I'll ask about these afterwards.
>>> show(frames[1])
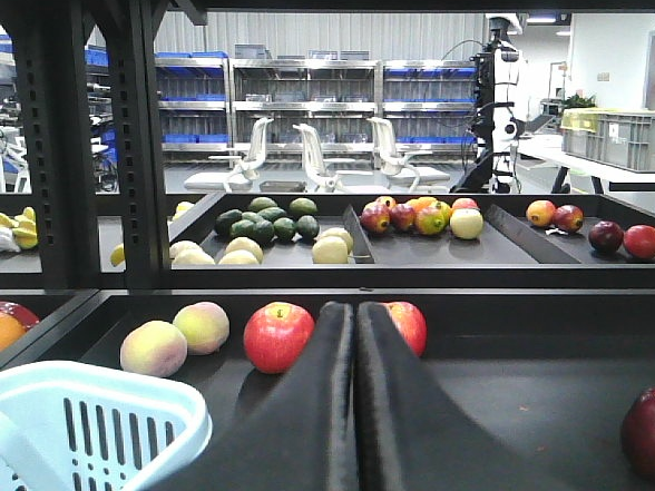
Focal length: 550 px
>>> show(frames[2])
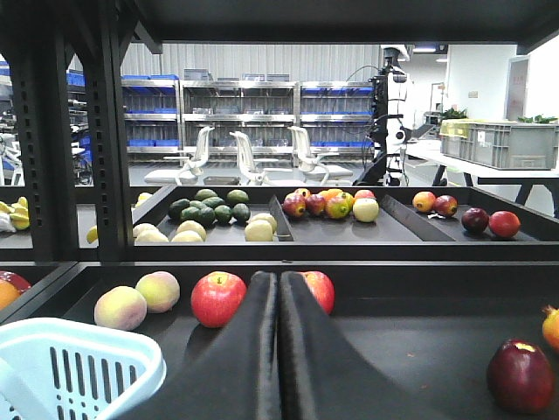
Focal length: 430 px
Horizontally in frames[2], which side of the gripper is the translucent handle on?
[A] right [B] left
B
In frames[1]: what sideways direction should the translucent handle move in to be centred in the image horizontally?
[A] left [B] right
B
